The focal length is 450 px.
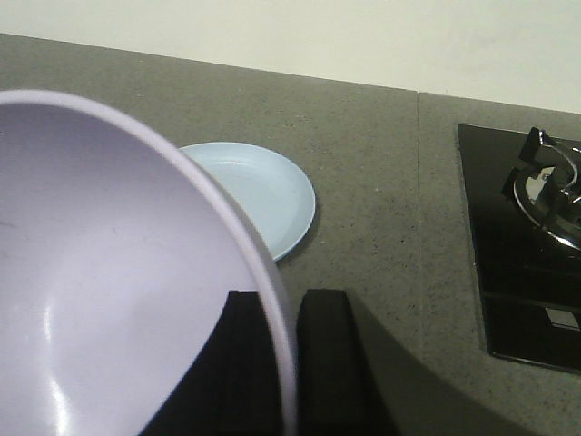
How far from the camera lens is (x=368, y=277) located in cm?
46.8

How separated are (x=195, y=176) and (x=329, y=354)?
0.049m

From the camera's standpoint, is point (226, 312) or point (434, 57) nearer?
point (226, 312)

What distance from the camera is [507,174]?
0.603 m

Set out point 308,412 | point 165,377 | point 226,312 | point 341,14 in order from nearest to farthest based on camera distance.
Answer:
point 308,412 < point 226,312 < point 165,377 < point 341,14

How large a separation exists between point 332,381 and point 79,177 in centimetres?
10.2

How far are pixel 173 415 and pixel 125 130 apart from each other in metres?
0.070

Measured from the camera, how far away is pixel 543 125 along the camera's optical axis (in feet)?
2.348

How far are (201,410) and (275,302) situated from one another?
2.8cm

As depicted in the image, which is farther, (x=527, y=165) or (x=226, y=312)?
(x=527, y=165)

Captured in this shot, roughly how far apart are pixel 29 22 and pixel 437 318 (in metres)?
0.908

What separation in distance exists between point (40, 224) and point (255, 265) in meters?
0.096

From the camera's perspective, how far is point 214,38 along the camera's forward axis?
81.4 cm

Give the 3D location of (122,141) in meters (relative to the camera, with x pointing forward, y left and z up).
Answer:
(0.125, 0.047, 0.018)

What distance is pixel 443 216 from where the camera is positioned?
54.2 centimetres

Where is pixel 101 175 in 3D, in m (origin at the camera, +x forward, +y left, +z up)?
(0.139, 0.058, 0.009)

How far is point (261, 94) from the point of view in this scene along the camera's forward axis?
75.5 cm

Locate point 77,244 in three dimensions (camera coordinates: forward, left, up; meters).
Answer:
(0.157, 0.074, -0.014)

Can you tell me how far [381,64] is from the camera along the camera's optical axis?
2.546 ft

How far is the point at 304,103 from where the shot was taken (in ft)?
2.426

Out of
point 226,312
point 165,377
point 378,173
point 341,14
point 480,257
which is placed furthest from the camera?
point 341,14

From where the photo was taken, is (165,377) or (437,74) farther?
(437,74)

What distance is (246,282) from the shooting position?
136 mm
